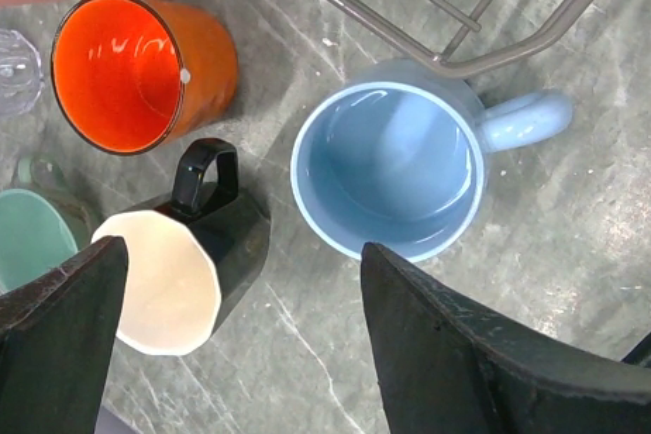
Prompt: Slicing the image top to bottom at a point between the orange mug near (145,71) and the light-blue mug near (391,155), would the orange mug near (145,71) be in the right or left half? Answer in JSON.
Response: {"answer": "left"}

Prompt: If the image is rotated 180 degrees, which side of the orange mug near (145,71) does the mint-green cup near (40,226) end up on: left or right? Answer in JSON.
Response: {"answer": "right"}

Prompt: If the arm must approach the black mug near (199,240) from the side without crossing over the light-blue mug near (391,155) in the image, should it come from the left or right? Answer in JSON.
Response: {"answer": "left"}

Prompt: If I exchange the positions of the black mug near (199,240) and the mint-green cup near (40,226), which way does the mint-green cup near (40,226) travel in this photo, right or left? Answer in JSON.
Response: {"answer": "right"}

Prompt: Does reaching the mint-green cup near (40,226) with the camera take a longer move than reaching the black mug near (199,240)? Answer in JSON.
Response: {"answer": "yes"}

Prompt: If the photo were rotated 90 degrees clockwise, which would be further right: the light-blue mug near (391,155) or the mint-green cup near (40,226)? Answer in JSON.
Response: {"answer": "the light-blue mug"}

